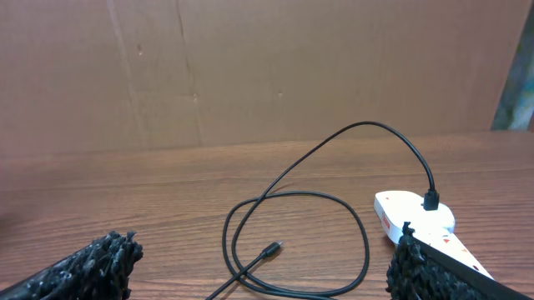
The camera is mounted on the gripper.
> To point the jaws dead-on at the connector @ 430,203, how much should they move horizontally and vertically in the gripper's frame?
right 176mm / down 100mm
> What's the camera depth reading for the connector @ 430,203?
285mm
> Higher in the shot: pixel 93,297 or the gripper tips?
the gripper tips
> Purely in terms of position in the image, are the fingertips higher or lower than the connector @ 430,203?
lower
